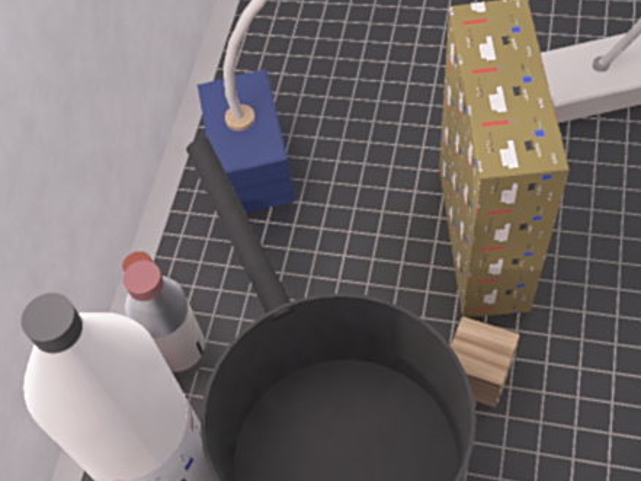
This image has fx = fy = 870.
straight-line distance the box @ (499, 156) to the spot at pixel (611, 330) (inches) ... 9.4
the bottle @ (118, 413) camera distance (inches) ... 19.8
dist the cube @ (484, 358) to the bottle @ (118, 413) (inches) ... 13.0
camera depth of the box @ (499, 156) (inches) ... 24.6
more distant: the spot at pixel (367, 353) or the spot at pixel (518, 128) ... spot at pixel (367, 353)
